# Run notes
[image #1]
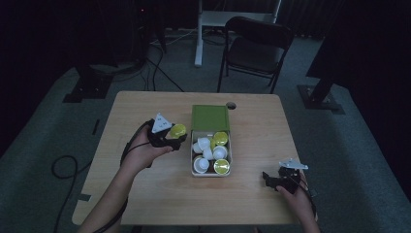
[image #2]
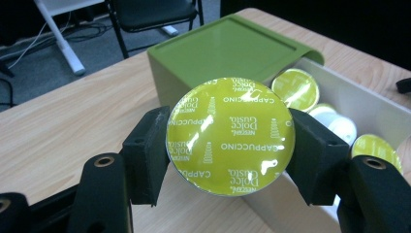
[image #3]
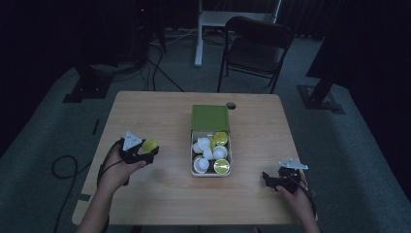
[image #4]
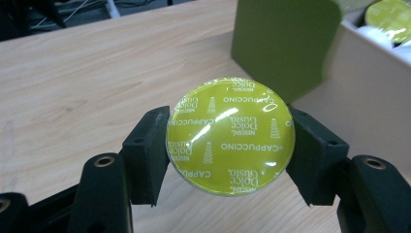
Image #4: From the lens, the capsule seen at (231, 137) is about 0.075 m away.
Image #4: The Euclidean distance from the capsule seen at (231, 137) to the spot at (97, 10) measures 2.016 m.
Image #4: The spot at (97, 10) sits 1.674 m from the camera.
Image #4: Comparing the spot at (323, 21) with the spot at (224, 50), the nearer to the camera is the spot at (323, 21).
